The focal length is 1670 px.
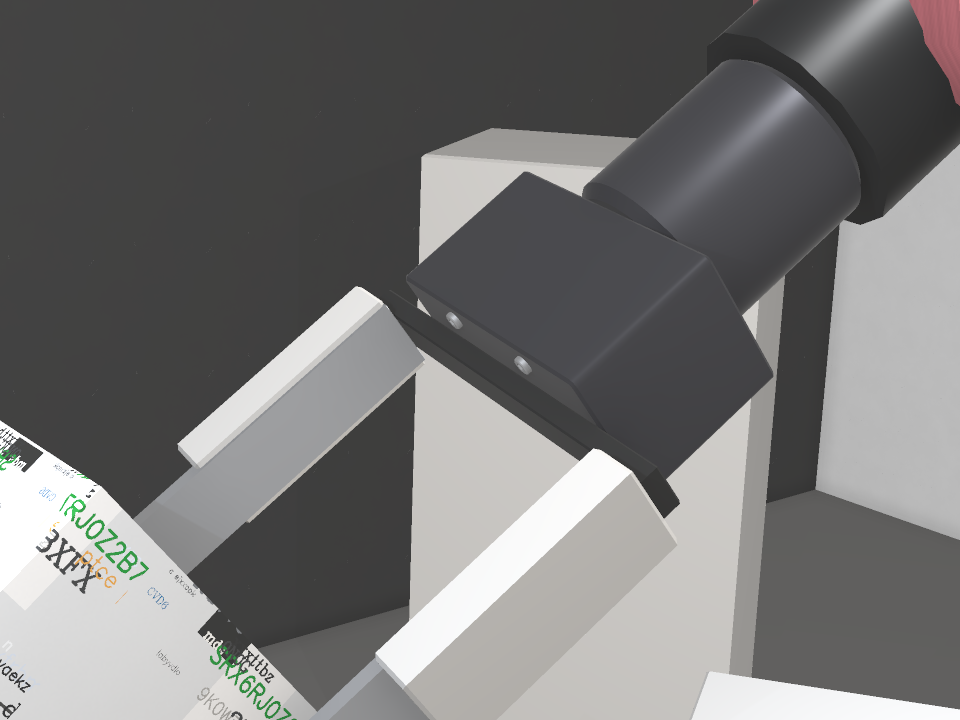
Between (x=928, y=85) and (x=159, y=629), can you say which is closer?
(x=159, y=629)

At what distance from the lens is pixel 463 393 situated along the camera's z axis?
245.6 cm

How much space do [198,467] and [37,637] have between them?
0.126 metres

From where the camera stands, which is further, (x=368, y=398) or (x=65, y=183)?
(x=65, y=183)

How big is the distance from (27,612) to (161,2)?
275.0cm

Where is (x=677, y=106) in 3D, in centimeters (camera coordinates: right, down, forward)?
(5.1, -6.6, 43.3)

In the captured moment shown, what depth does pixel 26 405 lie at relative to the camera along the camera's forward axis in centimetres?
295.1

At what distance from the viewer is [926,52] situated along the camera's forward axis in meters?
0.418

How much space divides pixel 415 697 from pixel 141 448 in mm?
2836

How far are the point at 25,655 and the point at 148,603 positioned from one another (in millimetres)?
27

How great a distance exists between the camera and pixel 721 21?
3867 mm

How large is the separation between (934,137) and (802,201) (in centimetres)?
4.0

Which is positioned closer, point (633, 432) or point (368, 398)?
point (633, 432)

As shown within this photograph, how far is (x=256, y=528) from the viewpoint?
10.932 feet

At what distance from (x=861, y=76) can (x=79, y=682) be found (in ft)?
0.769

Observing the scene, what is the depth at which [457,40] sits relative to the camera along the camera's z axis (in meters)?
3.386

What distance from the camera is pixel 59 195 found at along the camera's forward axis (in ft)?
9.525

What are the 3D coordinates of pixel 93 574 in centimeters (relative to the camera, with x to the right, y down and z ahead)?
(-7.7, 4.3, 33.2)

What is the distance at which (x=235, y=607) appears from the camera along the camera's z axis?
3342mm

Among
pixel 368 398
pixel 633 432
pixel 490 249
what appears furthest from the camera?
pixel 368 398

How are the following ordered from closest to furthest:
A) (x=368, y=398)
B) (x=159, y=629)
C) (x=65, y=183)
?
(x=159, y=629)
(x=368, y=398)
(x=65, y=183)

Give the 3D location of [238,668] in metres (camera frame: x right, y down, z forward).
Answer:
(-0.052, 0.066, 0.359)

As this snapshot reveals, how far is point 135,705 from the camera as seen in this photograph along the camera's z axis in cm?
34.5
